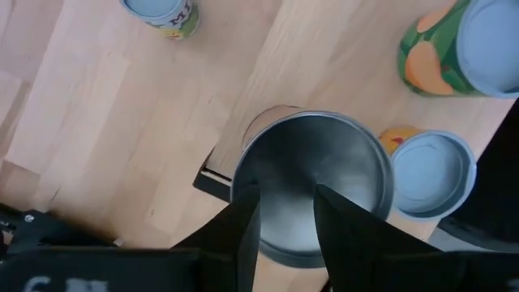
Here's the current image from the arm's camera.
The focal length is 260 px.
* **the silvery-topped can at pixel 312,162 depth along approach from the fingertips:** 1.4 centimetres
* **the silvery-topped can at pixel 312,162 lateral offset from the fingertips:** 1.3 centimetres right
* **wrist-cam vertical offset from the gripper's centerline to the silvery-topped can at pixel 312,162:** 0.8 centimetres up
